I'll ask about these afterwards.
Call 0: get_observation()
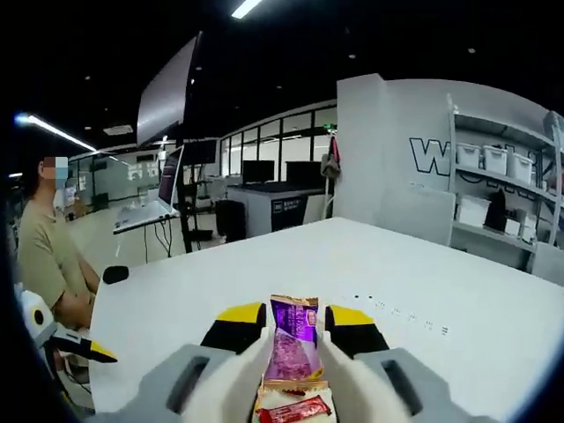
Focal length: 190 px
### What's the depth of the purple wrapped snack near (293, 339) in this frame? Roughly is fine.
about 4 in

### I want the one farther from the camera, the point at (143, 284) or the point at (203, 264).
the point at (203, 264)

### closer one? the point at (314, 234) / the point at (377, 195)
the point at (314, 234)

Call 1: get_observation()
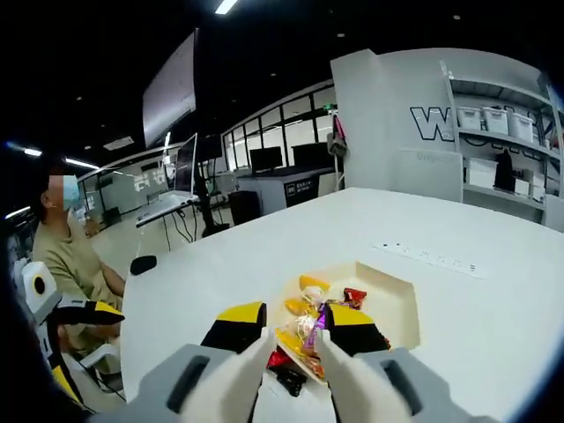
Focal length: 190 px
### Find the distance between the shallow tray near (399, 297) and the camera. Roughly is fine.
about 9 in

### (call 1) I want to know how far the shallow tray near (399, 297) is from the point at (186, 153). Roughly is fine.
about 34 in

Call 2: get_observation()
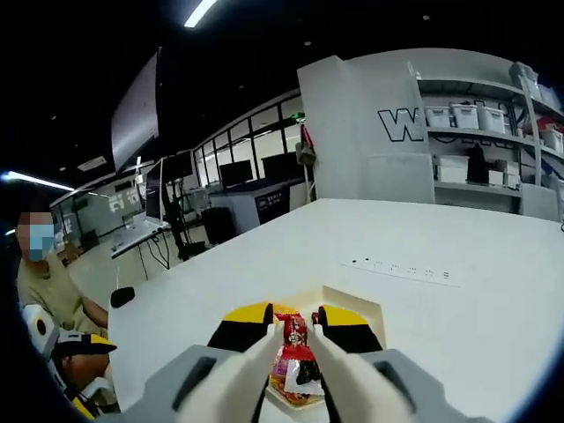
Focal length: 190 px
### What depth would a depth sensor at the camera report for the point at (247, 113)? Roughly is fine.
about 149 in

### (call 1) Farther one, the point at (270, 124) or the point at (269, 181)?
the point at (270, 124)

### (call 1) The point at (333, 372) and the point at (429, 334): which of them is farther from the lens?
the point at (429, 334)

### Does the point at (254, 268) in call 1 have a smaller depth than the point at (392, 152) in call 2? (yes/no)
yes

